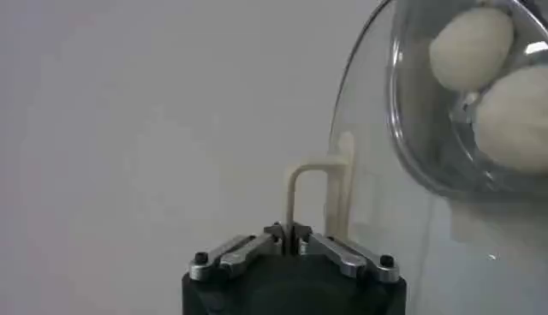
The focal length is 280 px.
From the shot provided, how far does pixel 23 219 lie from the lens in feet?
1.835

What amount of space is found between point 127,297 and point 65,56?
495 millimetres

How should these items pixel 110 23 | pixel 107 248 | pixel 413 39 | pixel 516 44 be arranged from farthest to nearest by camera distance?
1. pixel 107 248
2. pixel 110 23
3. pixel 413 39
4. pixel 516 44

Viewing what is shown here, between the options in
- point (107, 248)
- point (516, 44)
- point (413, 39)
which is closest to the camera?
point (516, 44)

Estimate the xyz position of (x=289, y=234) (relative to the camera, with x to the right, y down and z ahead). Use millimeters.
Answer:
(11, 47, 173)

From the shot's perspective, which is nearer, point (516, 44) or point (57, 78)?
point (516, 44)

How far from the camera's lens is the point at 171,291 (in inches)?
23.33

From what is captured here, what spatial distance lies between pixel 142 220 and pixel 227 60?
35.9 cm

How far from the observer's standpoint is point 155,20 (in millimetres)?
517

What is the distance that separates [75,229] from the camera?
56.7 cm

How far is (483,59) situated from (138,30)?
0.531 meters

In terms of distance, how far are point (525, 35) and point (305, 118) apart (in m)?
0.349

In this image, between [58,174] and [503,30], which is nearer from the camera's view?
[503,30]

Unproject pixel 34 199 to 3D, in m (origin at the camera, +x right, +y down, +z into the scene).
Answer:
(-0.470, 0.081, 0.554)

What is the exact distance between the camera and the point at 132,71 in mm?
527

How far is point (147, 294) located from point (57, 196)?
0.882ft

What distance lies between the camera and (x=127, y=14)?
0.512 m

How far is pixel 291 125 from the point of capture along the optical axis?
0.548 m

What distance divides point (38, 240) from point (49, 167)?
0.154 m

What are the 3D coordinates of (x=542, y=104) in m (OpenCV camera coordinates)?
(0.172, -0.034, 0.179)

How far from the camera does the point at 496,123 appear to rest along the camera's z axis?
0.200 metres

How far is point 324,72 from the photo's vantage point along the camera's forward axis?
536 millimetres

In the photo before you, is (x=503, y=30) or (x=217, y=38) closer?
(x=503, y=30)
